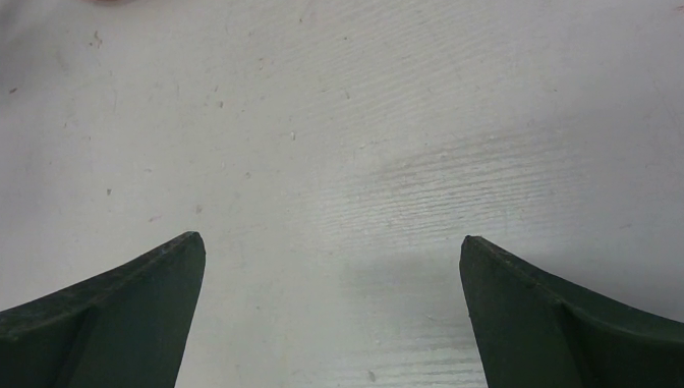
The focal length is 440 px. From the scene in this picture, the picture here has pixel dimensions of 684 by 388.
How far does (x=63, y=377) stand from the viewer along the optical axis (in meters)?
0.07

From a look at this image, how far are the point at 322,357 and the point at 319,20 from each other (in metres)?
0.18

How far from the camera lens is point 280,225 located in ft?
0.81

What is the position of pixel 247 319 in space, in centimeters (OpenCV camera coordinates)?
(-5.4, 7.1, 25.3)

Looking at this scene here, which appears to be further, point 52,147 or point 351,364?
point 52,147

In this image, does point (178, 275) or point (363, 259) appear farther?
point (363, 259)

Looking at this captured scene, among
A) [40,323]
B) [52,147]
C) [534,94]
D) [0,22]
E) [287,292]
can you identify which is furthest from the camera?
[0,22]

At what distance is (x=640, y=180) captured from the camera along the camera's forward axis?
169mm

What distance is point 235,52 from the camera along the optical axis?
277mm

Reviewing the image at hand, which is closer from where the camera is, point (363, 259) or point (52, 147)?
point (363, 259)

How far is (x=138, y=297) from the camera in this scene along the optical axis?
0.10 metres

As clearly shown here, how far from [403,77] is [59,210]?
11.75 inches

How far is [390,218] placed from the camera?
0.712 feet

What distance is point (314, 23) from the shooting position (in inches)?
9.84

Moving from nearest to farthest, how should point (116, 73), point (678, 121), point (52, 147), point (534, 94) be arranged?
point (678, 121), point (534, 94), point (116, 73), point (52, 147)

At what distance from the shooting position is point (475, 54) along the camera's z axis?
20.4 centimetres

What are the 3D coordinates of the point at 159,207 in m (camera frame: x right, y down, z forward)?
(-0.123, 0.009, 0.297)

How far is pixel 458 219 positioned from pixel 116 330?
0.493 ft

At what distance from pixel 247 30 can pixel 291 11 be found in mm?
33

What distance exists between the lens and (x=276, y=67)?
0.853ft

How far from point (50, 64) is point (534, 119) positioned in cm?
39.8

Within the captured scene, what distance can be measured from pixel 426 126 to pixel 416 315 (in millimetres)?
89

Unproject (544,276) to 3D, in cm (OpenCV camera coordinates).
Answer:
(4.8, 2.0, 10.5)
